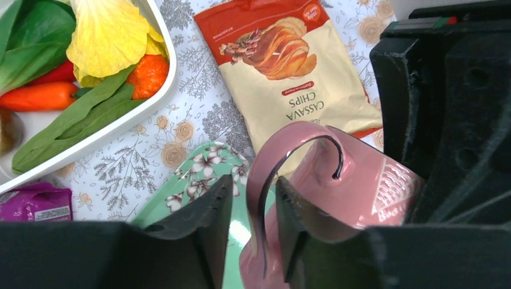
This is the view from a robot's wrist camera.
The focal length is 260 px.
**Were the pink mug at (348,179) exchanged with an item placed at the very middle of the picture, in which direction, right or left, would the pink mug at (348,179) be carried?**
Left

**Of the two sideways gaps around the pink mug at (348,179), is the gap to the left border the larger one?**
Yes

